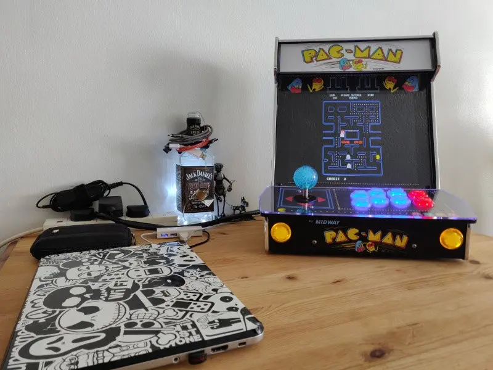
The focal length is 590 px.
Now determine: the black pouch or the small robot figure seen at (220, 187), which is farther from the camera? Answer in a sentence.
The small robot figure, it's more distant.

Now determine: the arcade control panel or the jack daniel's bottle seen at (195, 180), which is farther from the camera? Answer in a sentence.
The jack daniel's bottle, it's more distant.

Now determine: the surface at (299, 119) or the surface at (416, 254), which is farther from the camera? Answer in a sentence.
The surface at (299, 119), it's more distant.

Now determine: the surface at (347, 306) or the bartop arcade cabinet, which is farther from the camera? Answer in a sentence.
The bartop arcade cabinet, it's more distant.

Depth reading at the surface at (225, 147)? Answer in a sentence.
I'd estimate 4.6 feet.

